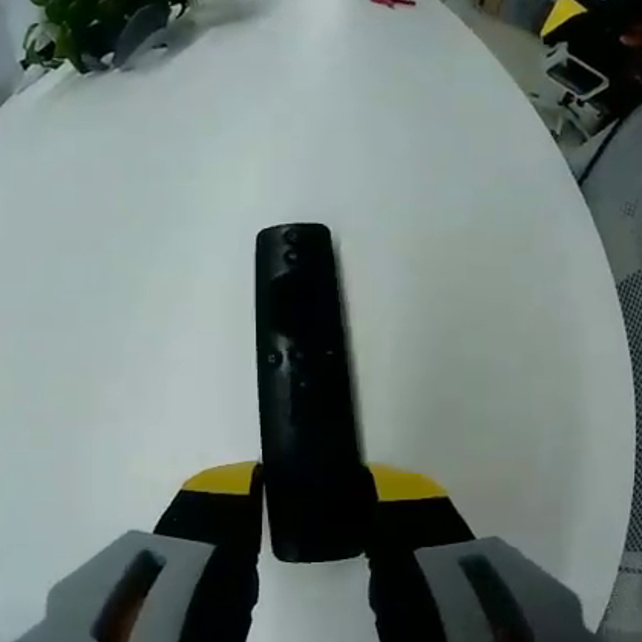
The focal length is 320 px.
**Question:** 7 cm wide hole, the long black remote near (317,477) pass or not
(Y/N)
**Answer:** Y

